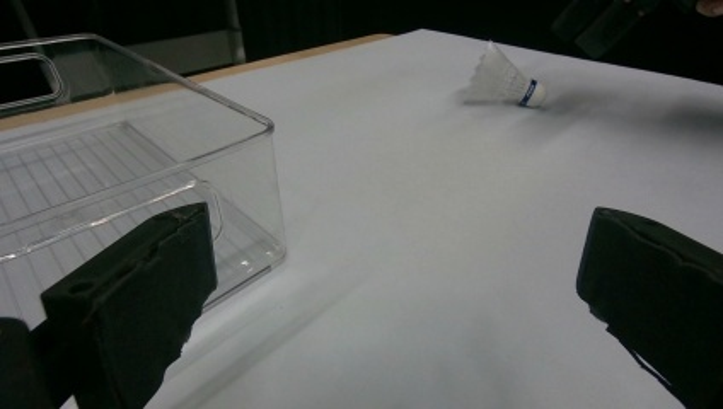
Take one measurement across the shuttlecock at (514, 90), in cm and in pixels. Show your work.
Physical size ≈ 7.6 cm
Edges: (475, 70), (540, 103)
Size in the image = √((540 − 475)² + (103 − 70)²) = 73 px
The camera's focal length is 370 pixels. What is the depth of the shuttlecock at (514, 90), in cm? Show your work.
Distance = focal length × physical size ÷ size in the image = 370 × 7.6 ÷ 73 = 38.5 cm
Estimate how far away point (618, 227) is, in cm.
7.5
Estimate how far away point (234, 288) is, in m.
0.183
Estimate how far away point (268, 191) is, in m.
0.170
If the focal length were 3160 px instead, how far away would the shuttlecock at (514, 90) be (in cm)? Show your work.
Distance = focal length × physical size ÷ size in the image = 3160 × 7.6 ÷ 73 = 329.0 cm
